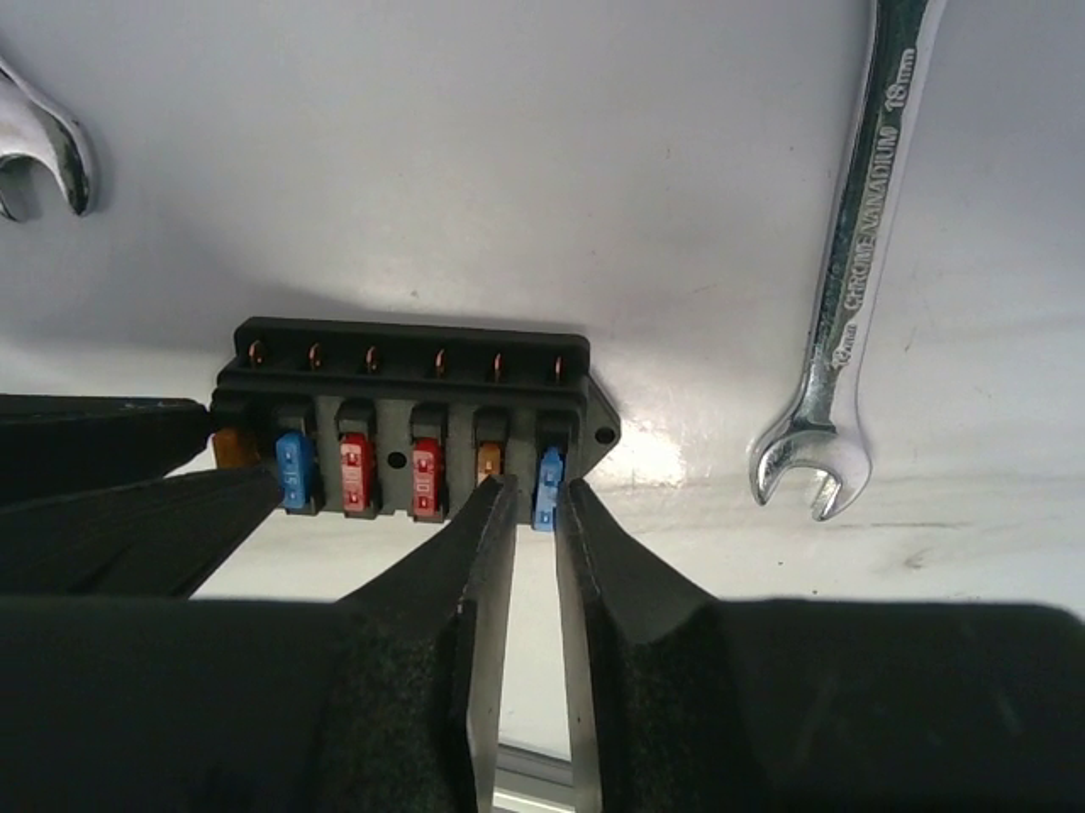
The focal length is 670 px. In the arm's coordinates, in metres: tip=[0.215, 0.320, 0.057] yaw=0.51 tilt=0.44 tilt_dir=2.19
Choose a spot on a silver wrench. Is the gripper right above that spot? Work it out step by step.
Silver wrench: at (848, 254)
Spot straight below the gripper: (528, 451)
Gap right in the image: about 0.079 m
Gap up in the image: about 0.044 m
Image right, in the arm's axes = (cos(yaw), sin(yaw)) = (cos(0.51), sin(0.51)) = (0.873, 0.488)
Image up, in the arm's axes = (-sin(yaw), cos(yaw)) = (-0.488, 0.873)
Move = gap right * image right + gap up * image up = 0.079 * (0.873, 0.488) + 0.044 * (-0.488, 0.873) = (0.047, 0.077) m
Goal = tip + move = (0.215, 0.320) + (0.047, 0.077) = (0.262, 0.397) m
Length of the move = sqrt(0.047^2 + 0.077^2) = 0.090 m
Lined up (within 0.02 m)? 0.090 >= 0.02, so no
